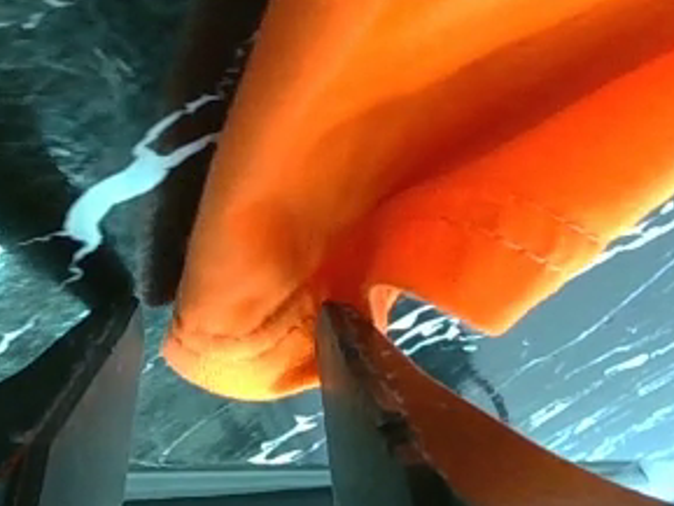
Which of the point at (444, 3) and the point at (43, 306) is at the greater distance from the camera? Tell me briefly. the point at (43, 306)
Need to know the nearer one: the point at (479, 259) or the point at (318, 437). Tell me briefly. That's the point at (479, 259).
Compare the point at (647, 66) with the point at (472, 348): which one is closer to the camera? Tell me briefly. Should be the point at (647, 66).
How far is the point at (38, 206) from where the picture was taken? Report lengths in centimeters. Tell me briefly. Around 11.5 centimeters.
